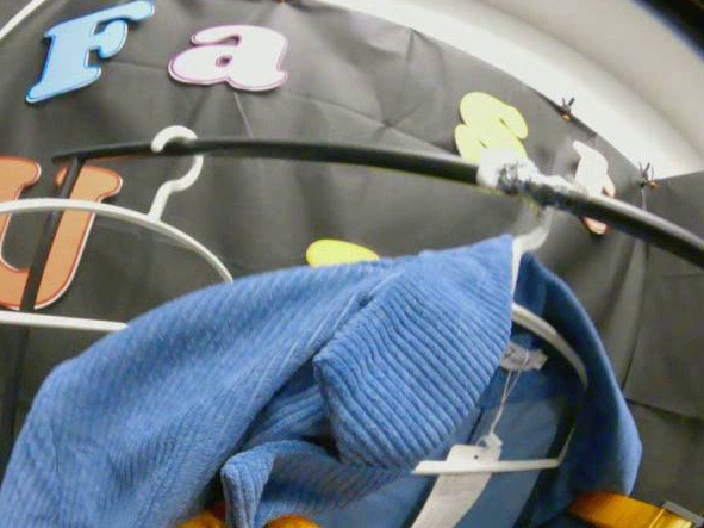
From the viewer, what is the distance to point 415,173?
20.3 centimetres

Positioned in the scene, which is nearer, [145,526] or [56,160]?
[145,526]

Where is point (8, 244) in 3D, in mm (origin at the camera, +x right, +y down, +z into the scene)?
(-515, -67, 412)

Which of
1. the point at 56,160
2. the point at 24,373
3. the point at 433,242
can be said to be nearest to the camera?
the point at 56,160

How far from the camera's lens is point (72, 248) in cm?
44.7

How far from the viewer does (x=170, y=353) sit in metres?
0.106

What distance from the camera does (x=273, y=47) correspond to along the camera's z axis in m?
0.624

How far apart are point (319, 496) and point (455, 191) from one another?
65.3cm

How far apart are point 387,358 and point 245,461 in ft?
0.173

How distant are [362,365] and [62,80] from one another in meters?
0.758

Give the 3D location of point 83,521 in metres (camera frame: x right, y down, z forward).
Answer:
(-0.085, 0.096, 0.074)

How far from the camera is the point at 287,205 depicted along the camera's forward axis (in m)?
0.571

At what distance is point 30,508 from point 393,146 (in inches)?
27.51

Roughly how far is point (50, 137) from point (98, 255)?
0.273 metres

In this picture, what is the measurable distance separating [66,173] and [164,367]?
0.322 metres

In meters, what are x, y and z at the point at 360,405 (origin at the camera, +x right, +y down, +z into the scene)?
(0.004, 0.041, 0.093)

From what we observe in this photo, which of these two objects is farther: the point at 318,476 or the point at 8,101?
the point at 8,101

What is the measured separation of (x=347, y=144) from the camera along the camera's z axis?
21.0 centimetres

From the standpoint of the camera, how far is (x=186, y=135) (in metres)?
0.252

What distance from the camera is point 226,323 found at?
4.41 inches

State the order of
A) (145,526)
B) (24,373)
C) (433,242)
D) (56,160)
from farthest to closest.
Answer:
(433,242), (24,373), (56,160), (145,526)

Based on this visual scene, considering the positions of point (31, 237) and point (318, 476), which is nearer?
point (318, 476)

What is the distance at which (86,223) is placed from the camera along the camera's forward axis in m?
0.459
